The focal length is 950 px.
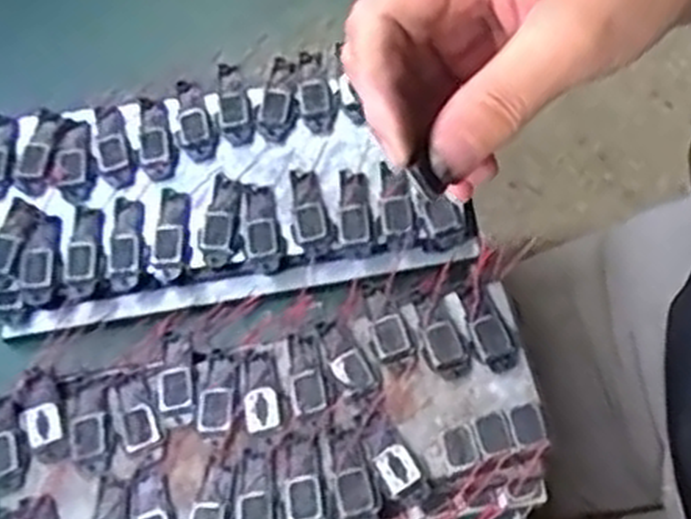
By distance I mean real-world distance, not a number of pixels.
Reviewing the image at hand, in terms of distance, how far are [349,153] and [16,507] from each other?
18.4 centimetres

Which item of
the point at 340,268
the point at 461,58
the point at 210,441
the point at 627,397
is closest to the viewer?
the point at 461,58

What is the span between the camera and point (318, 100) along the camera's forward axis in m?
0.417

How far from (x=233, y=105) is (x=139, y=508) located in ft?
0.564

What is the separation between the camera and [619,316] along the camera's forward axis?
0.504 meters

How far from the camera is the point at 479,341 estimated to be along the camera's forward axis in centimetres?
35.6

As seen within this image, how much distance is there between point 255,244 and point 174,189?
4.4cm

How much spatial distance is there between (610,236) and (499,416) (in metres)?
0.240

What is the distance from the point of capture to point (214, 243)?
15.77 inches

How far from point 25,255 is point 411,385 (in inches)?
6.65

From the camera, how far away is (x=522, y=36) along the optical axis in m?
0.287

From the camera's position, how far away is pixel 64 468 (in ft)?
1.209

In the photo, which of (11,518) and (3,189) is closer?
(11,518)

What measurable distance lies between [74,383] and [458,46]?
19.7 centimetres

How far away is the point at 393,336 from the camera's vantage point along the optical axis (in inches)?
14.31

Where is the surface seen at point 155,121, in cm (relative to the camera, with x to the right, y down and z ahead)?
(-7.9, -5.9, 42.8)

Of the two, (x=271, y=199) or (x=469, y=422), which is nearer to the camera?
(x=469, y=422)

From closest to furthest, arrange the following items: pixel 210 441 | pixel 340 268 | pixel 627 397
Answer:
pixel 210 441 < pixel 340 268 < pixel 627 397

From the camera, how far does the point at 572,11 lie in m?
0.283

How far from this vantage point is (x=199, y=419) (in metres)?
0.364

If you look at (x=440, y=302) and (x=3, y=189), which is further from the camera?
(x=3, y=189)

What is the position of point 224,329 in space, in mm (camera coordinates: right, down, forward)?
(-47, 28, 394)

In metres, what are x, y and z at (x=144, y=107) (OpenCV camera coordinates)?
(-0.085, -0.066, 0.435)
